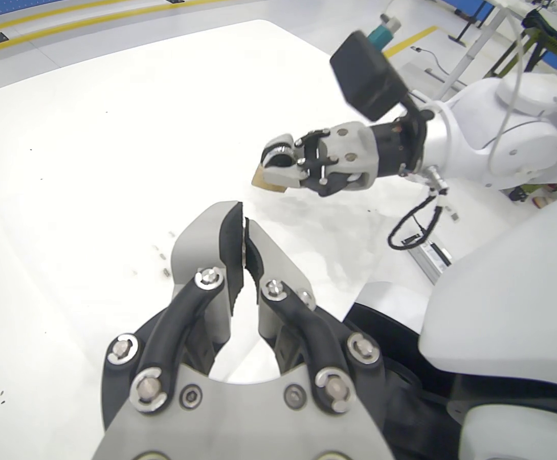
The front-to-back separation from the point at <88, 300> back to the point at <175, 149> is 12.5 centimeters.
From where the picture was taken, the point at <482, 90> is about 23.3 centimeters away.
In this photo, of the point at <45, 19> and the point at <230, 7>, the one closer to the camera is the point at <45, 19>.
